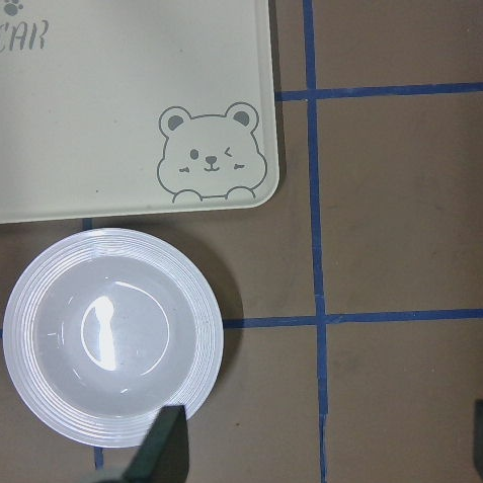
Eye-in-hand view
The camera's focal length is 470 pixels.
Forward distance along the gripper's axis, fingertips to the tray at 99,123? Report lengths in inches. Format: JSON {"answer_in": 13.7}
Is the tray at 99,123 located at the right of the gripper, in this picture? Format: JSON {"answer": false}
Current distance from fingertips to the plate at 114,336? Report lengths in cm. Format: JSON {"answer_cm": 39.7}
